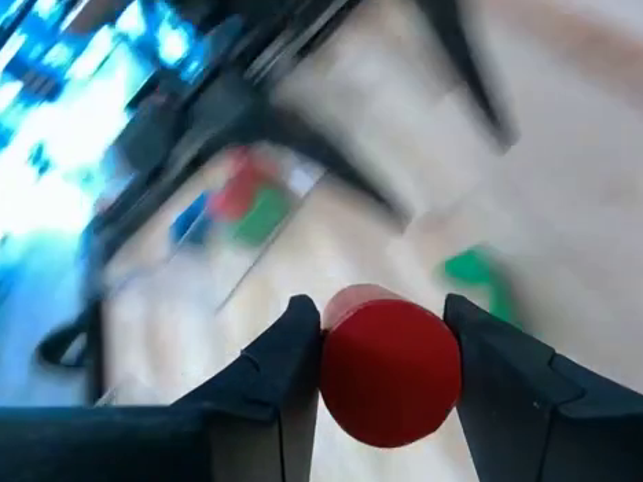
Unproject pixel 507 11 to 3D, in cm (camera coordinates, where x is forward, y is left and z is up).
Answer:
(36.6, -15.6, 19.3)

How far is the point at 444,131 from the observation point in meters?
0.36

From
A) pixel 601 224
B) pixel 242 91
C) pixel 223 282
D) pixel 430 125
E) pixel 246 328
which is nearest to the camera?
pixel 242 91

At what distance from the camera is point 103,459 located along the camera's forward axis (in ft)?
0.12

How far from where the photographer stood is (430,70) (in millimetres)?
394

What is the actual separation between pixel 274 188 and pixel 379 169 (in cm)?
10.4

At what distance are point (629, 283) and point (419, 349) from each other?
212mm

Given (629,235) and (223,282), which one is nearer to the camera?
(629,235)

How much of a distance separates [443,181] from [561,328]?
139 millimetres

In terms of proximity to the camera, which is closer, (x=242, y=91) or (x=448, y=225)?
(x=242, y=91)

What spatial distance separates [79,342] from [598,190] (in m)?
0.57

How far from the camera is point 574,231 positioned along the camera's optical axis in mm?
263

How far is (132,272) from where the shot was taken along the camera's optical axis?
583 millimetres

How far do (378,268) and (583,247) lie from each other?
142 mm

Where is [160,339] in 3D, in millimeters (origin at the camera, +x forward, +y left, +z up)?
(484, 173, -107)

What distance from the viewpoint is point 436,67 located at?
392 mm

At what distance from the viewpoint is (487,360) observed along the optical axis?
0.08 meters

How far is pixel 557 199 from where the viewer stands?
27.8 cm

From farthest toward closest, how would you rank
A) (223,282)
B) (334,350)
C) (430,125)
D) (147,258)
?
(147,258) → (223,282) → (430,125) → (334,350)

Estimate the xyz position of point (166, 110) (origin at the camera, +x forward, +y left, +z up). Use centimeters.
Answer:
(15.8, 5.4, 4.6)

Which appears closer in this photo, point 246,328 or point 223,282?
point 246,328

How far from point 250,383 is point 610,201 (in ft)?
0.88

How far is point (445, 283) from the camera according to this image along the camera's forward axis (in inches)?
11.92
